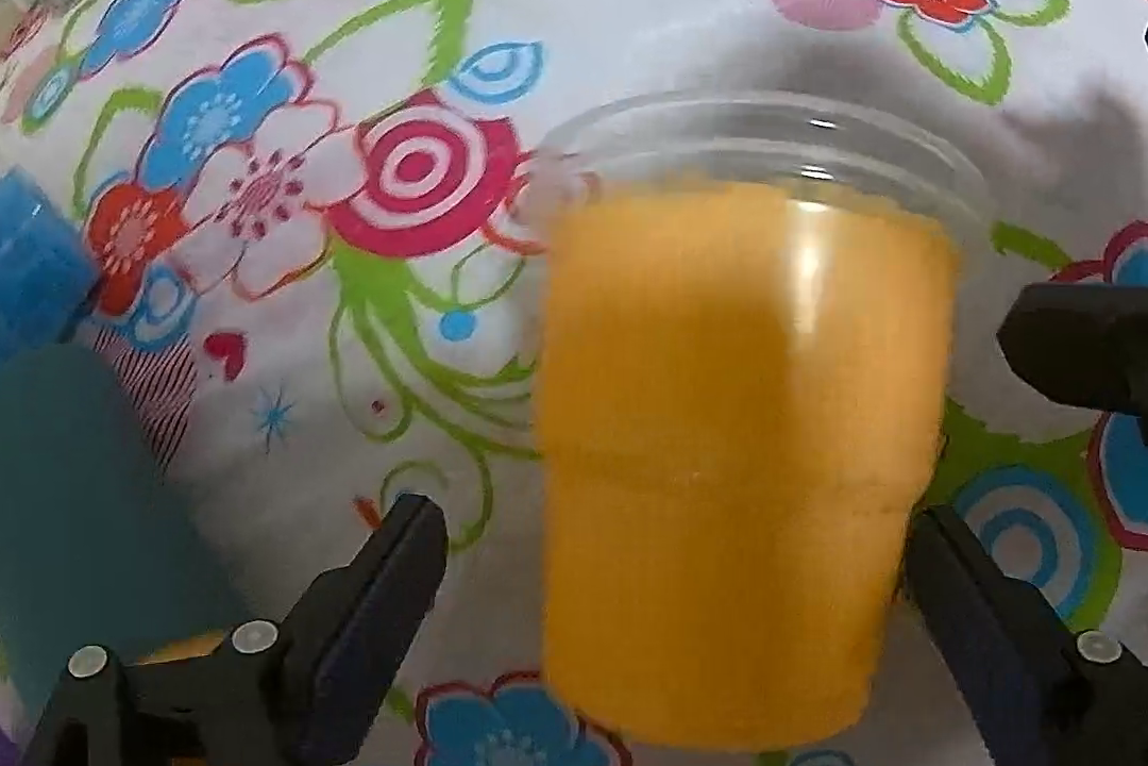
The physical width of the yellow cup comes out to 5.7 cm.
